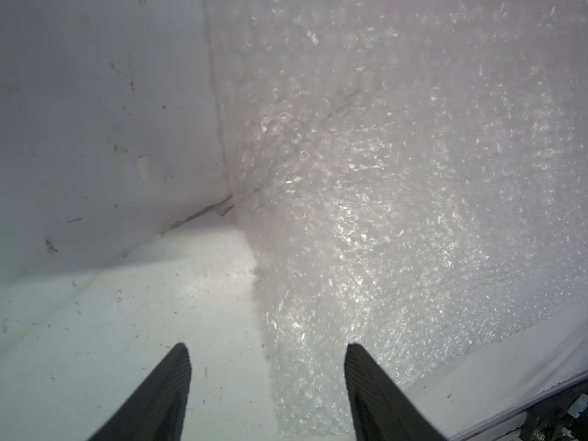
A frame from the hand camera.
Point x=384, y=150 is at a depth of 151 mm.
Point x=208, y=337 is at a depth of 142 mm.
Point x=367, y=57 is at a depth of 131 mm.
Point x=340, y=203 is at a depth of 149 mm.
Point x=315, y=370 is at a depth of 181 mm.
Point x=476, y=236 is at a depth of 204 mm.
